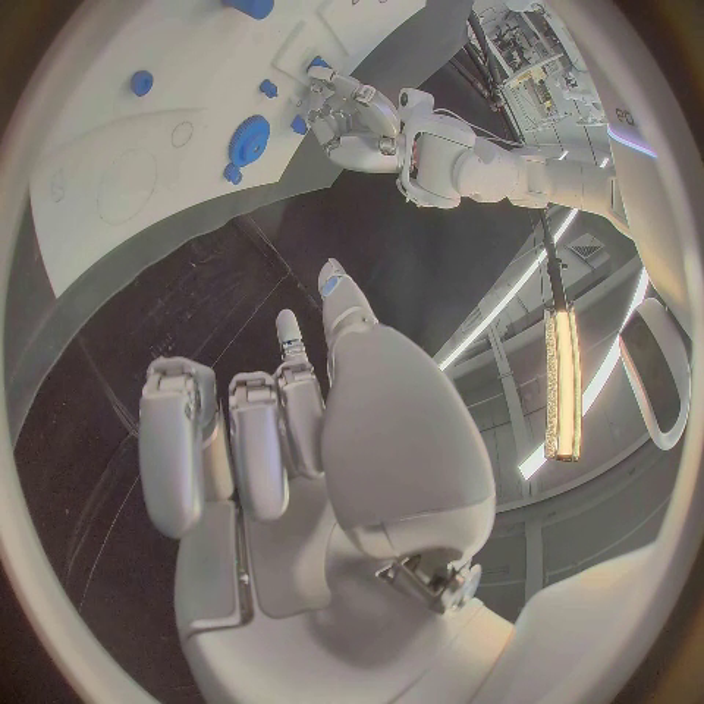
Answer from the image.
Check which of the spot at (258, 310) and the spot at (423, 288) is farther from the camera. Answer: The spot at (423, 288)
Could you figure out which of the spot at (210, 308) and the spot at (515, 330) is farther away? Answer: The spot at (515, 330)
What's the distance to the spot at (189, 311) from the camera position in m? Answer: 0.627 m
Please report the distance between the lens and the spot at (348, 228). Answer in m. Answer: 1.028 m
distance camera the spot at (420, 335)
Answer in m. Answer: 1.354 m
